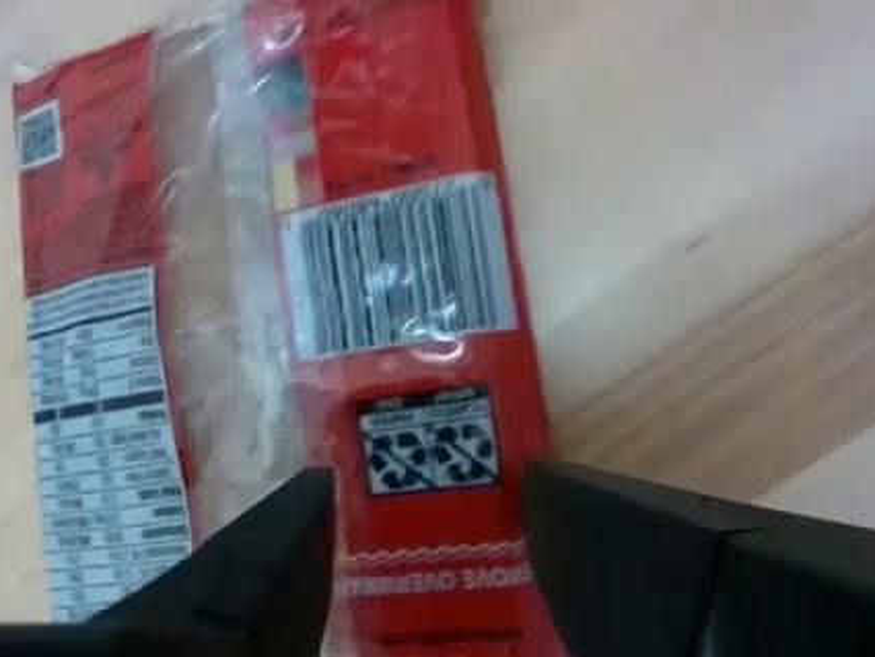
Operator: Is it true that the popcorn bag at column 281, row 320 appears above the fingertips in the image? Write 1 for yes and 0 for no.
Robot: 1
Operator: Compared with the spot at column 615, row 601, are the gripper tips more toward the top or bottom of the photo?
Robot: top
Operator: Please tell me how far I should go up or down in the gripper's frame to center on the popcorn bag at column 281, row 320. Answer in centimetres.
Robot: up 2.5 cm
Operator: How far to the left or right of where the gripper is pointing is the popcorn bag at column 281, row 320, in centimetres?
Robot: left 2.4 cm
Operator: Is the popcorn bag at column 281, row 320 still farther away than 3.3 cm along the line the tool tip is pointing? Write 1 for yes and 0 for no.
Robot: 0
